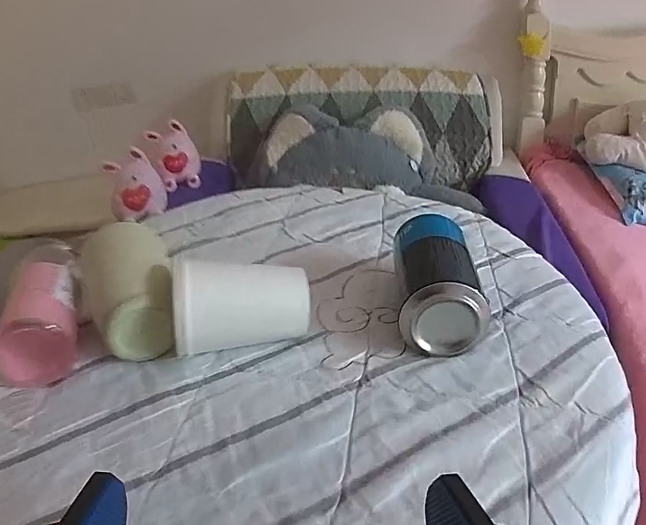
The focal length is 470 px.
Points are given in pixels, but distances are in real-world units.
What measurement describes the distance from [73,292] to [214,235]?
0.186 m

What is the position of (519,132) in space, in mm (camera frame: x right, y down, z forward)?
(558, -389, 1225)

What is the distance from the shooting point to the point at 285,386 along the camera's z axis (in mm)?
305

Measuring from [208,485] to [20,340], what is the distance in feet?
0.594

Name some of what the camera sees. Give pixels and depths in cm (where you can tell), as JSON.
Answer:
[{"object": "pink glass cup", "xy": [37, 326]}, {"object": "blue-black can", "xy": [438, 284], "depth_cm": 30.5}, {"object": "striped light-blue cloth", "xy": [283, 447], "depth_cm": 26.0}, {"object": "white paper cup", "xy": [241, 307], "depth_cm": 31.3}, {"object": "pale green cup", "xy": [124, 288], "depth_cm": 31.3}]

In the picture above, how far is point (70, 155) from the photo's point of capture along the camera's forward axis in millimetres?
1548

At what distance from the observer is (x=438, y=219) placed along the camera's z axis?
38.3cm

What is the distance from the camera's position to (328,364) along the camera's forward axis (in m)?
0.323

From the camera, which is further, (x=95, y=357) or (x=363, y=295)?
(x=363, y=295)

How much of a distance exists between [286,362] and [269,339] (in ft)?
0.071

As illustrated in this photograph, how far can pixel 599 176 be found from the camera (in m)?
1.015

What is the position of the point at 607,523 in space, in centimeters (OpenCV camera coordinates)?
(17.7, 14.2, 20.9)

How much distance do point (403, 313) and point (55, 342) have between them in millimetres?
251

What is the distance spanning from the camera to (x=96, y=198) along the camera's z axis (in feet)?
4.517

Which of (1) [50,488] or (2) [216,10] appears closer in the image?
(1) [50,488]

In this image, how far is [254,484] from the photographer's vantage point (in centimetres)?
23.6

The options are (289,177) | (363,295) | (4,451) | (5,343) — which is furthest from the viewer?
(289,177)

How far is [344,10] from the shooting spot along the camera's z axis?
1.187 meters
